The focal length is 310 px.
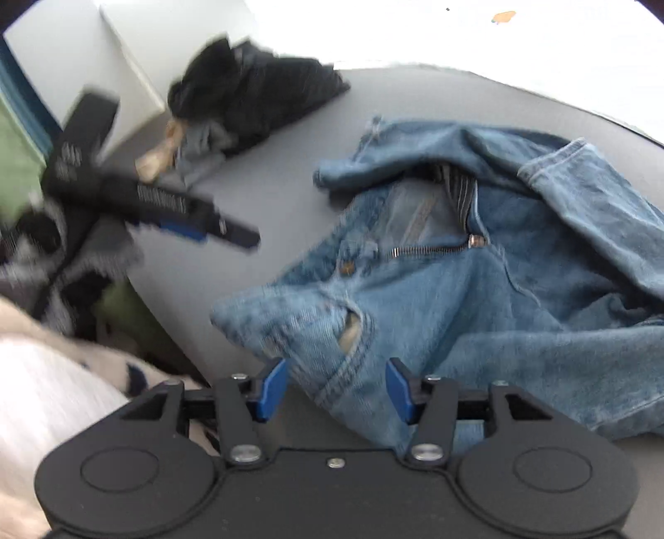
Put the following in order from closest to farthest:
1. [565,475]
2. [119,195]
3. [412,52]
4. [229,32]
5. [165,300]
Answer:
1. [565,475]
2. [119,195]
3. [165,300]
4. [412,52]
5. [229,32]

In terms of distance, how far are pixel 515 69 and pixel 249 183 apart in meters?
0.516

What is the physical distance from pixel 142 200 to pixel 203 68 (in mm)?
455

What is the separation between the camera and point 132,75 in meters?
0.548

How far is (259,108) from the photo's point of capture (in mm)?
490

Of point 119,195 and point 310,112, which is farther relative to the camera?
point 310,112

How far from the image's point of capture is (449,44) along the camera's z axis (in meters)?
0.432

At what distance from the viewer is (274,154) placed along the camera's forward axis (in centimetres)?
50.0

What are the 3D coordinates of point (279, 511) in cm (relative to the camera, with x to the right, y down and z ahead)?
(-1.0, 3.7, 4.1)

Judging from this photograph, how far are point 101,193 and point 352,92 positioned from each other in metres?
0.631

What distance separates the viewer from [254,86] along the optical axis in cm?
44.3

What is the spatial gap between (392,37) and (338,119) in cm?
25.8

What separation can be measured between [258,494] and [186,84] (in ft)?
1.945

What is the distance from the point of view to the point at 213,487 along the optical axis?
0.045 metres

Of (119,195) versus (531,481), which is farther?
(119,195)

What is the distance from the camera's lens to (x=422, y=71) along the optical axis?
0.546 meters

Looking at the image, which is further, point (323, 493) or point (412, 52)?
point (412, 52)

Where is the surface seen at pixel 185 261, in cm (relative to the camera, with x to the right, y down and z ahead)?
(-23.6, -4.0, 42.9)

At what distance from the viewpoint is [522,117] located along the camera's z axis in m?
0.423

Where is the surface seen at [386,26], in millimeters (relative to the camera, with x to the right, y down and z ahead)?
(100, -563, 486)

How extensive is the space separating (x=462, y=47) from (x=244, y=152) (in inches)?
18.61

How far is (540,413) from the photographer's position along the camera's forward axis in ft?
0.221

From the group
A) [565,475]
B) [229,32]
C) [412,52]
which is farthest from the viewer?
[229,32]
